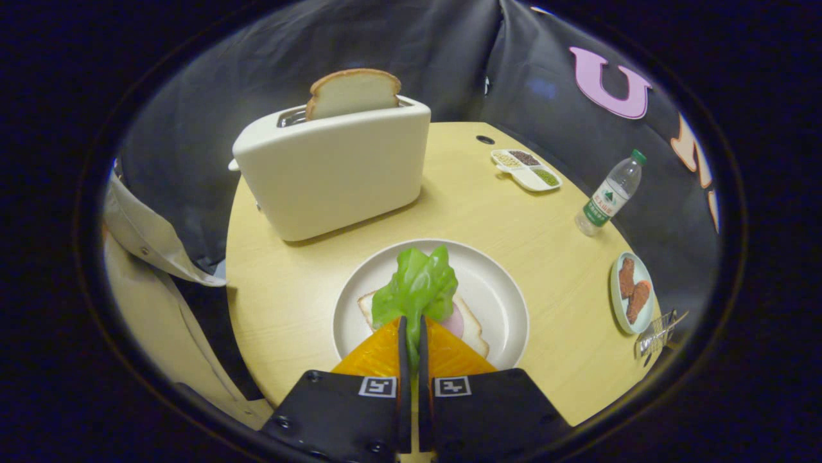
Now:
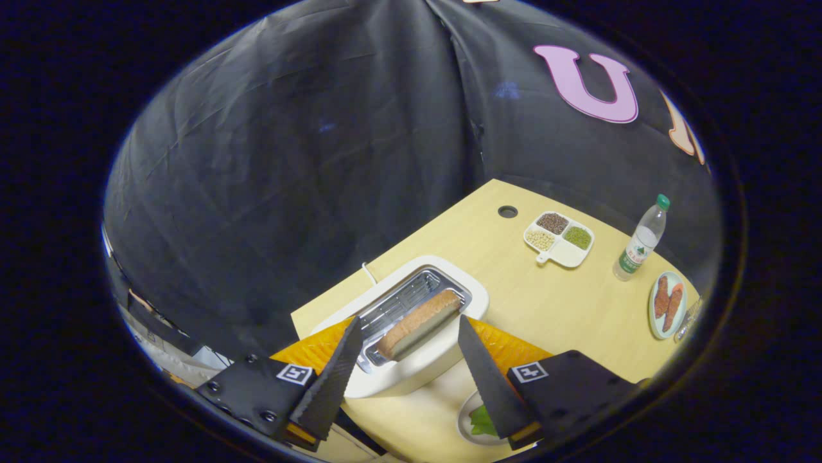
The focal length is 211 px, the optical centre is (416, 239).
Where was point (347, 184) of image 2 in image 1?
hidden
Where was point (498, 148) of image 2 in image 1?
[499, 102]
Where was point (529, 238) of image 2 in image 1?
[496, 155]
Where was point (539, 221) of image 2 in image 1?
[512, 152]
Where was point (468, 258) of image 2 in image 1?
[430, 153]
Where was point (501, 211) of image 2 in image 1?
[479, 137]
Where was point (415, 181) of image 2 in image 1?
hidden
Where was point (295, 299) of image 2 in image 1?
hidden
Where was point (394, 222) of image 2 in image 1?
hidden
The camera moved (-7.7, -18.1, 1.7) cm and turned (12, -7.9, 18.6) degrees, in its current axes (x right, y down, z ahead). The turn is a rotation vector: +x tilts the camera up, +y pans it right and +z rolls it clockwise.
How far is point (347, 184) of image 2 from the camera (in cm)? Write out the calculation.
Match in image 1: hidden, so can't triangulate
Depth by eye ≈ 63.3 cm
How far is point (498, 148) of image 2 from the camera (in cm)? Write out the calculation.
Match in image 1: (499, 102)
Lens distortion: too large to triangulate
Depth by eye ≈ 65.4 cm
